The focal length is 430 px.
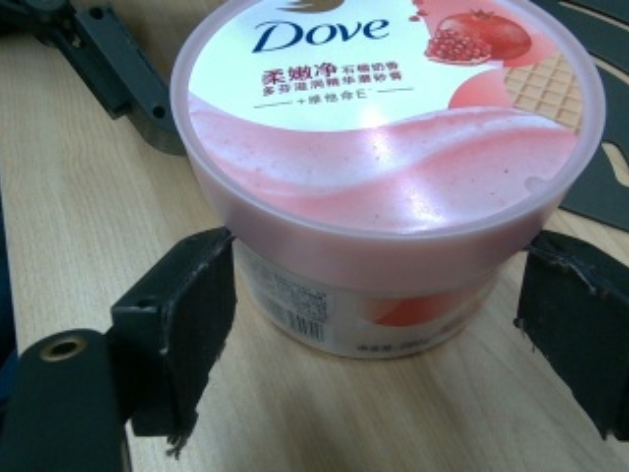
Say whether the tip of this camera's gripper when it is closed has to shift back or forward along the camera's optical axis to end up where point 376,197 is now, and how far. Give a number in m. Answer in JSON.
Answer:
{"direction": "back", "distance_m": 0.041}

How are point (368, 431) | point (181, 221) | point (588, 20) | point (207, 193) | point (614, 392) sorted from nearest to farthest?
point (614, 392) < point (207, 193) < point (368, 431) < point (181, 221) < point (588, 20)

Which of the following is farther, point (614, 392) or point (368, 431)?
point (368, 431)

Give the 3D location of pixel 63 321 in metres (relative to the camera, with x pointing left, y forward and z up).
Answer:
(0.082, 0.143, -0.028)

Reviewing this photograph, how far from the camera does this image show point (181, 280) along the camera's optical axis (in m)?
0.073

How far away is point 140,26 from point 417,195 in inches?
8.82

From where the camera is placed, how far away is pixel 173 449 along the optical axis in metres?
0.115

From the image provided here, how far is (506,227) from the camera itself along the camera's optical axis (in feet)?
0.226

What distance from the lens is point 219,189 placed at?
0.077 m

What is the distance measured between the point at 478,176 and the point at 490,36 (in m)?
0.037

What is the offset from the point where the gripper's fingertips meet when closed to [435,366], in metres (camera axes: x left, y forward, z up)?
(-0.023, 0.019, -0.034)

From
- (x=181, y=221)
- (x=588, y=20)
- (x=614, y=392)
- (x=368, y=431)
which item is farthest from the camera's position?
(x=588, y=20)

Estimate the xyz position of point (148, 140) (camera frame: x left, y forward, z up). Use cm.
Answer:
(6.5, 17.1, 3.8)

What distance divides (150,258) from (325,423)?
0.083 metres

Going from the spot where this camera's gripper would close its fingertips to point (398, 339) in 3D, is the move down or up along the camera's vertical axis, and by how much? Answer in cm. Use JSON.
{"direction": "down", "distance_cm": 2.2}

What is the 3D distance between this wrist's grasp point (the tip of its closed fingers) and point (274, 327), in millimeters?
45

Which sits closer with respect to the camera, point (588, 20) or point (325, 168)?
point (325, 168)

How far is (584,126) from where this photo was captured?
0.076m

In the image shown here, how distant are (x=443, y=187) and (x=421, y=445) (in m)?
0.083

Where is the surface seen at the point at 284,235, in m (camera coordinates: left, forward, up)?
(0.005, 0.073, 0.000)

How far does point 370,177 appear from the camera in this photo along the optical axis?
0.238 feet

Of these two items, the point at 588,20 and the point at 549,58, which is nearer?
the point at 549,58

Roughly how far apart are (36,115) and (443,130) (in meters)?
0.195

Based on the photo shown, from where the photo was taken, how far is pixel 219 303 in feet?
0.280

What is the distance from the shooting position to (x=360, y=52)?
87 mm

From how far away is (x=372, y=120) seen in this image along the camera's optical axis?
0.078m

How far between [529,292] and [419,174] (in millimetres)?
39
